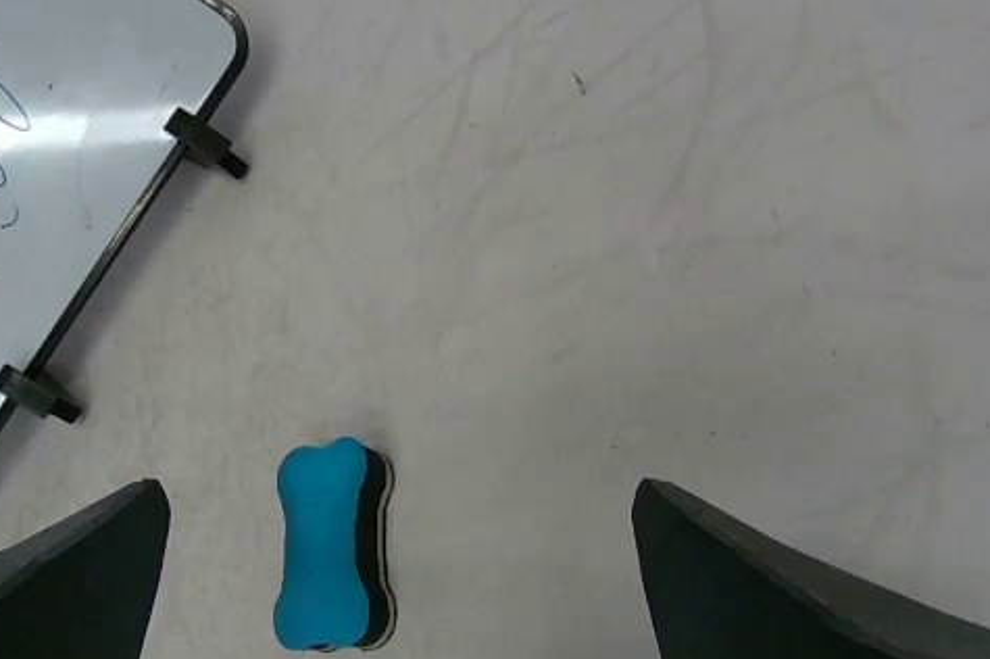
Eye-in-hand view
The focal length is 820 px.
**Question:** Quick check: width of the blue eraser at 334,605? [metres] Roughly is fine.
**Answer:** Roughly 0.03 metres.

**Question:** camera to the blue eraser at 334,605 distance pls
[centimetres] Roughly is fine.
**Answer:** 27 centimetres from the camera.

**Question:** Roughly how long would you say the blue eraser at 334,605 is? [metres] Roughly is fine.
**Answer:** My estimate is 0.07 metres.

